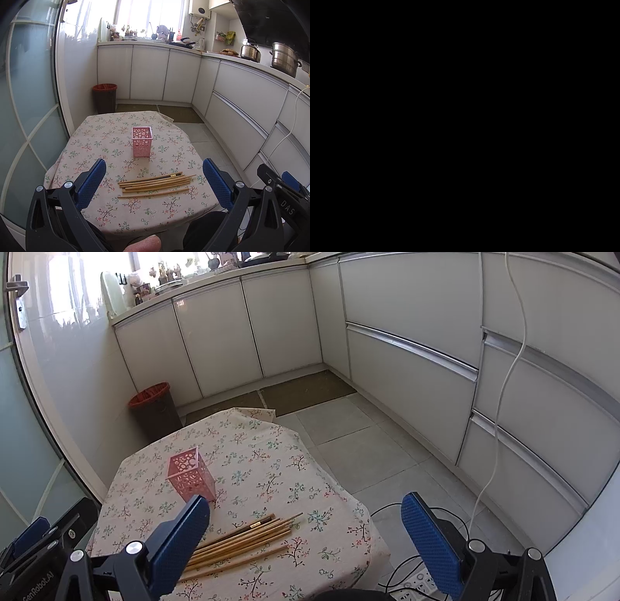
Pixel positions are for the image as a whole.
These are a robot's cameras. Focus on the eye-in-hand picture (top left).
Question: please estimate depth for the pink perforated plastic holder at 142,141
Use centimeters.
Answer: ~43 centimeters.

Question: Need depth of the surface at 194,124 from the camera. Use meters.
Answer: ~1.25 meters.

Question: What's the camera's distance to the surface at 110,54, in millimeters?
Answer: ~1057 millimeters.

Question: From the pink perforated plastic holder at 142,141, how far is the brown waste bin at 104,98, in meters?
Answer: ~0.85 meters.

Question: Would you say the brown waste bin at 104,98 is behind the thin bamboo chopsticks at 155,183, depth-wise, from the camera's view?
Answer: Yes.

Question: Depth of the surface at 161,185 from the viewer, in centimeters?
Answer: ~37 centimeters.

